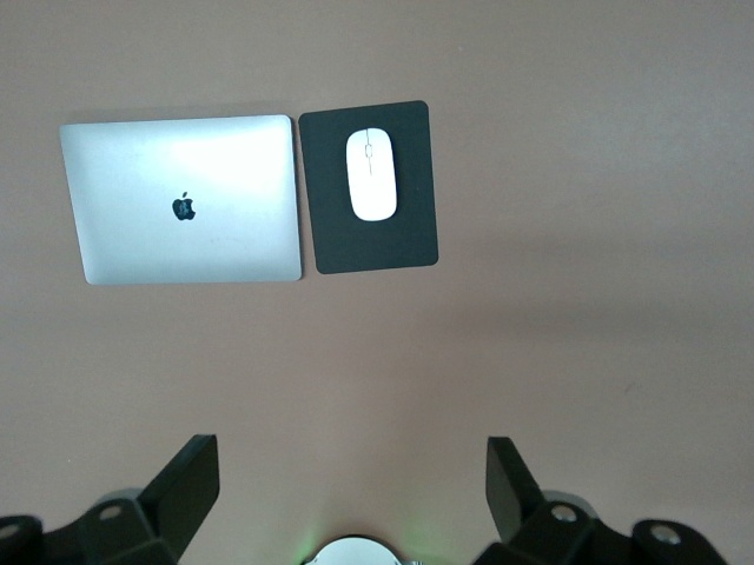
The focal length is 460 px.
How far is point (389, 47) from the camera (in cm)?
55.2
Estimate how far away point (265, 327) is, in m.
0.637
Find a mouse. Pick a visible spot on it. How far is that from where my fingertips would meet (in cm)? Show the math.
Where the fingertips would meet: pixel (352, 460), depth ~ 16.4 cm
Mouse: pixel (372, 191), depth ~ 57.7 cm
Forward = object depth - fingertip depth = 57.7 - 16.4 = 41.3 cm
Right of the fingertips ~ 0.0 cm
Down from the fingertips ~ -18.4 cm
Total distance = sqrt(forward**2 + right**2 + down**2) = sqrt(41.3**2 + 0.0**2 + (-18.4)**2) = 45.2 cm
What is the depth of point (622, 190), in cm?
57.9
